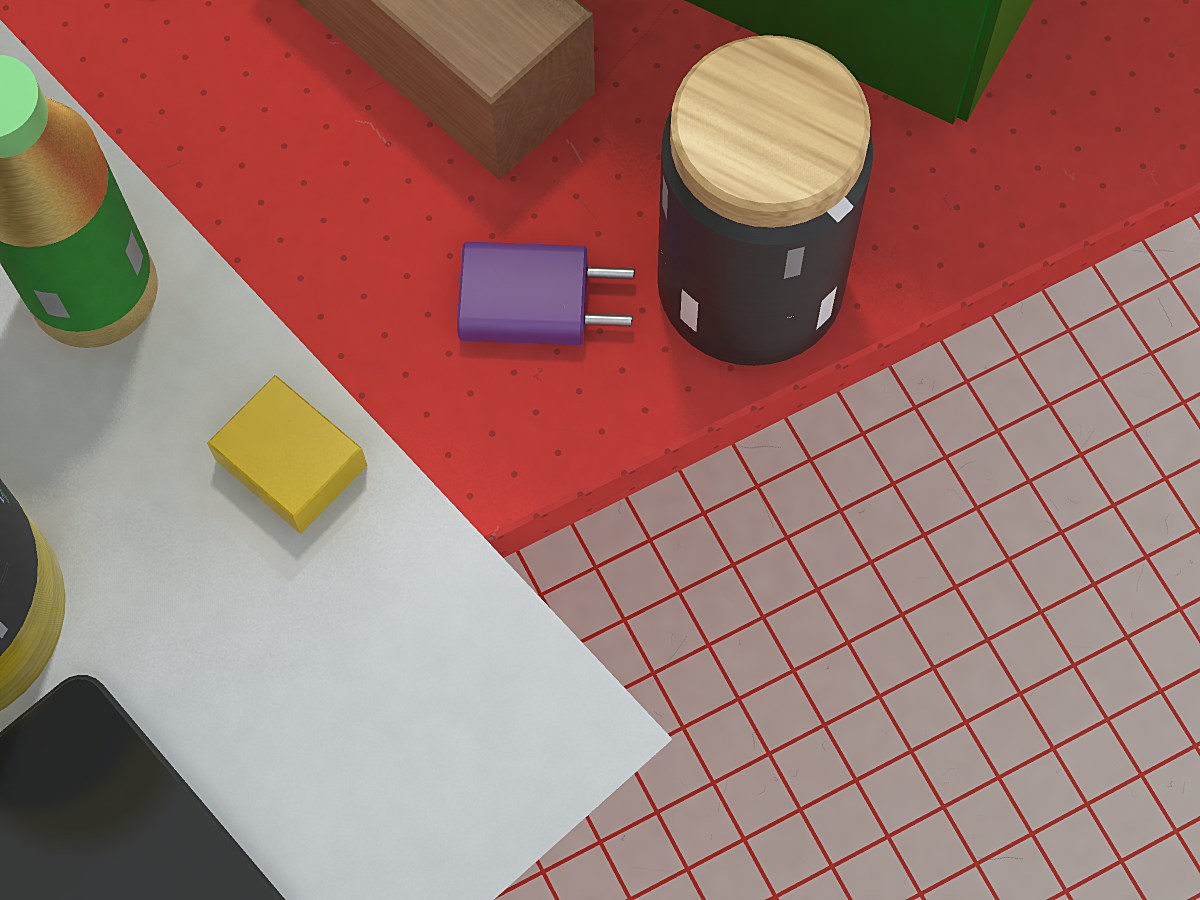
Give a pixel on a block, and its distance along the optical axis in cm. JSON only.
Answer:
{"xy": [287, 454], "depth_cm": 78.9}

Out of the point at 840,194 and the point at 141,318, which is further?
the point at 141,318

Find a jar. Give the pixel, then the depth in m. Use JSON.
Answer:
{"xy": [761, 198], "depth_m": 0.703}

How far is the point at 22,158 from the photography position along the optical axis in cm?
71.2

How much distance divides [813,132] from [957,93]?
14.3 cm

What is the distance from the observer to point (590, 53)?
82.9 centimetres

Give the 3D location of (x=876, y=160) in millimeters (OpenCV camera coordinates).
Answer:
(105, -110, 849)

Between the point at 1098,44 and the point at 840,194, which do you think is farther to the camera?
the point at 1098,44

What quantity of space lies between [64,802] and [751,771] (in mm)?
770

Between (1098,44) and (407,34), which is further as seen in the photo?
(1098,44)

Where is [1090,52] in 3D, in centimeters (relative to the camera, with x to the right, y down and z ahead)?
(19.0, -15.4, 86.5)

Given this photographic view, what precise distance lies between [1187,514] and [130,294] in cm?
92.5

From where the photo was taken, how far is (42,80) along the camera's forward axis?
865 millimetres

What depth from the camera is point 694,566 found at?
1518mm

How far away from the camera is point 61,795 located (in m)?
0.76

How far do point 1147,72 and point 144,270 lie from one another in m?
0.39

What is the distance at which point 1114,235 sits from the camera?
33.20 inches

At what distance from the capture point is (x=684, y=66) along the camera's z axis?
864 millimetres

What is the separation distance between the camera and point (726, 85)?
717mm
